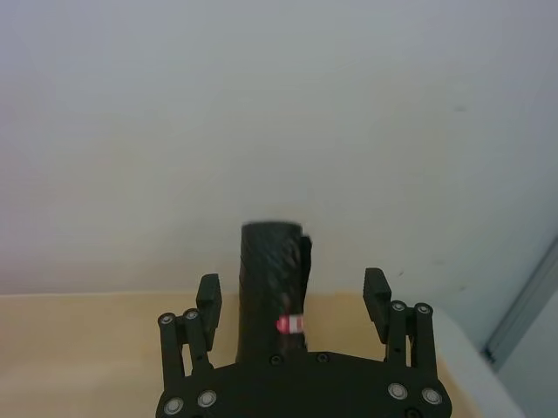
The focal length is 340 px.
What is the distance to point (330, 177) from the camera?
11.34 inches

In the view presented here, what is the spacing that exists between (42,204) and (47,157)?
45mm

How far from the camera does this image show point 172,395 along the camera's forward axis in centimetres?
10.3

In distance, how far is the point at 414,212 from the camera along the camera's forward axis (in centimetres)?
31.3

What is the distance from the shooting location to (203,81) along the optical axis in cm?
24.3

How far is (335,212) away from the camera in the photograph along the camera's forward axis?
0.309 metres

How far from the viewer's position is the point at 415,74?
243mm

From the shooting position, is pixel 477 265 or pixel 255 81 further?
pixel 477 265

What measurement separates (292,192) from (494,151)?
17.1 centimetres

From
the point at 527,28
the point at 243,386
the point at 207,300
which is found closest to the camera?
the point at 243,386

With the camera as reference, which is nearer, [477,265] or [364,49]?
[364,49]

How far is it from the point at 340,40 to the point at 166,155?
0.505 ft

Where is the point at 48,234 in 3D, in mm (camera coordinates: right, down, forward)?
(-201, 23, 294)

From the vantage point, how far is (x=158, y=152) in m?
0.268

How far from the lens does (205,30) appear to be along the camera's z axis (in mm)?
225

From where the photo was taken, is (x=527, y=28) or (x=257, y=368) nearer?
(x=257, y=368)

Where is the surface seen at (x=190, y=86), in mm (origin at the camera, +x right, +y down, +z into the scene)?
(-64, -87, 244)

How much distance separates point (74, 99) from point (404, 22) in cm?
23.2

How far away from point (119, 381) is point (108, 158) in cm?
17.8

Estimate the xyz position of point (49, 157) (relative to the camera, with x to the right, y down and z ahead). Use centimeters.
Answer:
(-17.7, -3.9, 25.9)

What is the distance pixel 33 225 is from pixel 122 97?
0.142 m

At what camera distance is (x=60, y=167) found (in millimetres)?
265

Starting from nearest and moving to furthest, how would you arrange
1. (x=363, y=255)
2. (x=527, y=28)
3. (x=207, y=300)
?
1. (x=207, y=300)
2. (x=527, y=28)
3. (x=363, y=255)
